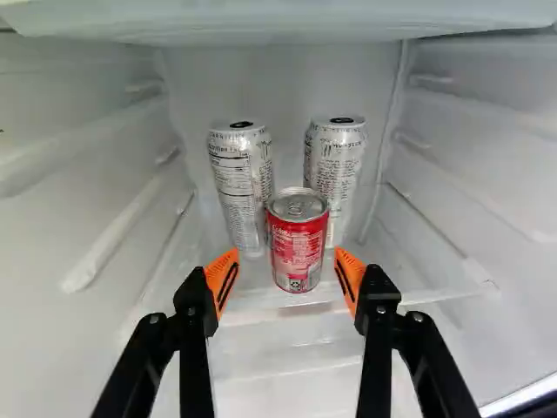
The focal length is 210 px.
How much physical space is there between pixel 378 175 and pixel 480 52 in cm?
22.7

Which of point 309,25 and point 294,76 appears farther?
point 294,76

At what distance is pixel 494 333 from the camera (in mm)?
225

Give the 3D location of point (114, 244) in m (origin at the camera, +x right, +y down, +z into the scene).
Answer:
(-0.161, 0.025, 0.192)

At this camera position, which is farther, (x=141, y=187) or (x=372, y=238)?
(x=372, y=238)

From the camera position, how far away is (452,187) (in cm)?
26.8

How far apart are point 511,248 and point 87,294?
390mm

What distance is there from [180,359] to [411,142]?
0.396 m

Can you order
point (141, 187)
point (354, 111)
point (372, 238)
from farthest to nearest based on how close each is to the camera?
point (372, 238)
point (354, 111)
point (141, 187)

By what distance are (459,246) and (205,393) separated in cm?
31.6

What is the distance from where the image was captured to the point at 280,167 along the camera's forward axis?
1.292 feet

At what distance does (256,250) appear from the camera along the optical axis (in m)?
0.251

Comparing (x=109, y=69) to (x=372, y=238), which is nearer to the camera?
(x=109, y=69)

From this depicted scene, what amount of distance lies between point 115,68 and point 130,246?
18.2 cm

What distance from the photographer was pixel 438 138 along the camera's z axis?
284mm

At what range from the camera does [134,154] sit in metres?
0.231

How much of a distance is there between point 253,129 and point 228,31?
6.8 centimetres

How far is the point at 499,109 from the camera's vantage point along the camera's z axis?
0.202 metres

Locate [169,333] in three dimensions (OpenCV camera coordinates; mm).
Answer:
(-64, 63, 112)

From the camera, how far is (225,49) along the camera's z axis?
0.289 m

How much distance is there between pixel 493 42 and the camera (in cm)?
19.8

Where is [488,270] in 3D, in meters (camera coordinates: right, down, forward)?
(0.228, 0.060, 0.230)

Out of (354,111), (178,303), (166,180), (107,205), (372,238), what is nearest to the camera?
(178,303)
